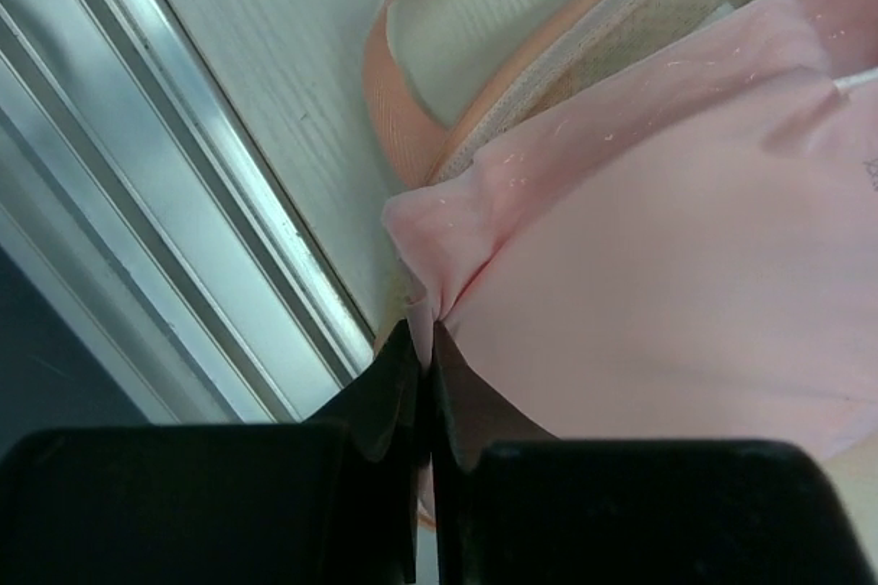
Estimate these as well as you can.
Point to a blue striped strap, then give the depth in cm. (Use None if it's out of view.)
None
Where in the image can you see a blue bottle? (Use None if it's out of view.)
None
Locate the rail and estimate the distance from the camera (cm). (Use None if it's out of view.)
(x=171, y=182), 18 centimeters
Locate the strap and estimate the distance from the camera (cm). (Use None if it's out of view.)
(x=379, y=65), 17 centimeters
